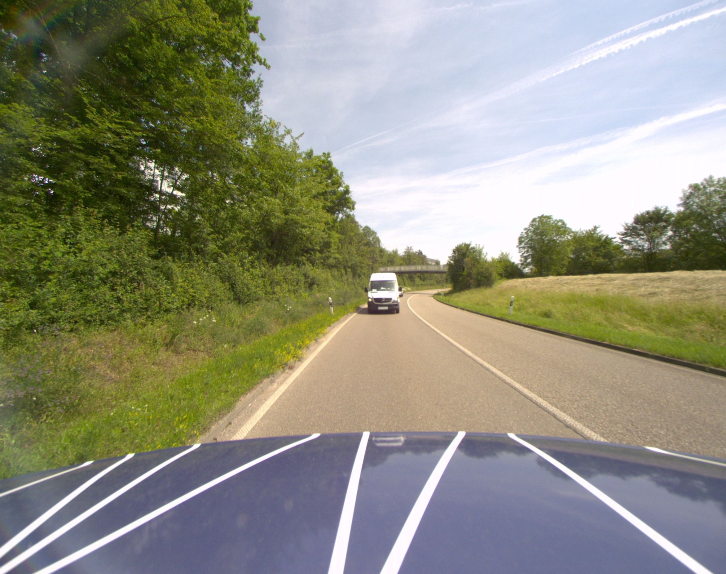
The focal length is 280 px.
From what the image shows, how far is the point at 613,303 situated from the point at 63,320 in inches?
703

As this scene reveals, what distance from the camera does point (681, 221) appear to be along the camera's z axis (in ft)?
104

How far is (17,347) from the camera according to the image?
13.9 feet

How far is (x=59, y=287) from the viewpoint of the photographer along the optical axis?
516 cm

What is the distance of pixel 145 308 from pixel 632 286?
844 inches

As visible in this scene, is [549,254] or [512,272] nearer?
[549,254]

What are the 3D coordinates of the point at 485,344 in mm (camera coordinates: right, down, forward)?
(3614, 1704, 8243)

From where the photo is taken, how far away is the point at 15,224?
5070 mm

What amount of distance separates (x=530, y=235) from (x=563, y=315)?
41.8 metres

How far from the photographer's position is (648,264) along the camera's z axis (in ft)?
129

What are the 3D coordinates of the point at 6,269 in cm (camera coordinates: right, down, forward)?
(-547, -26, 442)

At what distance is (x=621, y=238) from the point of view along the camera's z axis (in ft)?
140

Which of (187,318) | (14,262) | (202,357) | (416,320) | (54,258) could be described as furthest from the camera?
(416,320)

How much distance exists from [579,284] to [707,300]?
32.4ft

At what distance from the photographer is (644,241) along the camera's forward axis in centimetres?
4115

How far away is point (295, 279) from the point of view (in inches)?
719

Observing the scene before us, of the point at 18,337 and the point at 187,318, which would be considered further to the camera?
the point at 187,318

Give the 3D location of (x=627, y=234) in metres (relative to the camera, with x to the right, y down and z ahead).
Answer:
(39.25, -7.69, 41.27)

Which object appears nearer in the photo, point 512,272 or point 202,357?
point 202,357

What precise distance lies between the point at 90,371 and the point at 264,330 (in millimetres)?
4773

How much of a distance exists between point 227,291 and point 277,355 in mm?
6129

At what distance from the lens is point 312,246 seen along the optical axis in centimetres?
2632

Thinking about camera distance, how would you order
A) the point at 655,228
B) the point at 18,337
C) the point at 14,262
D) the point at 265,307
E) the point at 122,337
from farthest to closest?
the point at 655,228, the point at 265,307, the point at 122,337, the point at 14,262, the point at 18,337
